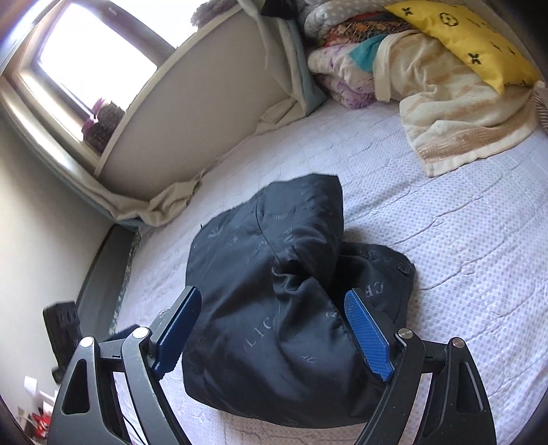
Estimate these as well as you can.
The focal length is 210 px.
Prompt: how far is point (415,277) from point (155,115) in real life
[millimeters] No need to be exact.
Response: 1092

Prompt: how far is point (261,80) from point (191,128) in real life
[millimeters] No need to be exact.
Response: 392

Prompt: how far is point (244,85) from point (94,239) in real life
[millimeters] No need to be exact.
Response: 1234

Prompt: What's the camera depth reading for point (244,85) (millimeters)? No need to be exact.
Response: 740

Prompt: point (191,128) further than 500 mm from cam
Response: Yes

Prompt: Give me the range from the camera to point (198,78). [millimeters] No need to be exact.
Response: 686

Prompt: Quick one: depth of point (94,239) (millimeters)? No need to be exact.
Response: 984

Prompt: What margin of depth does point (155,115) have over point (415,277) (millimeters)? No need to be exact.
Response: 576

